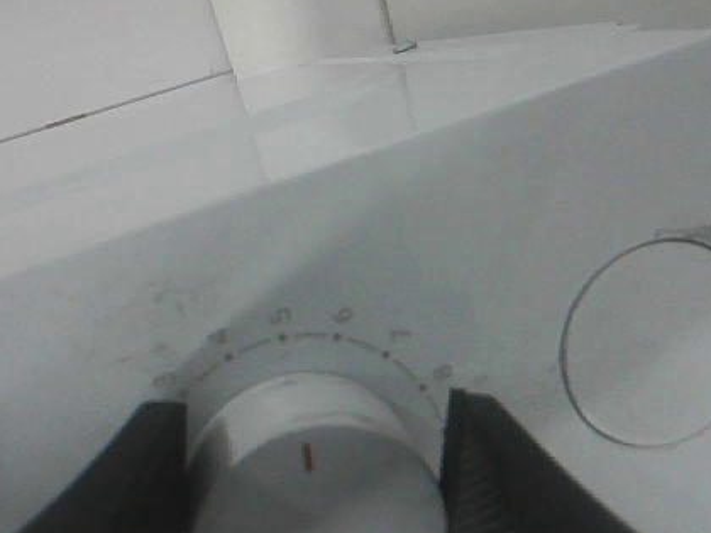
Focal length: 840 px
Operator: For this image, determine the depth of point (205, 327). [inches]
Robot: Roughly 4.8 inches from the viewpoint.
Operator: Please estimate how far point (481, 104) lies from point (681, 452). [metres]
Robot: 0.068 metres
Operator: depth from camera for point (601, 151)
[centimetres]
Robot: 13.2 centimetres or so.
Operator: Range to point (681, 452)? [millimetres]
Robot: It's about 147 millimetres away.
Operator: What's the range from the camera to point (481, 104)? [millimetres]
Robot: About 133 millimetres from the camera.
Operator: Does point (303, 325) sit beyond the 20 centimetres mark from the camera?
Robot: No
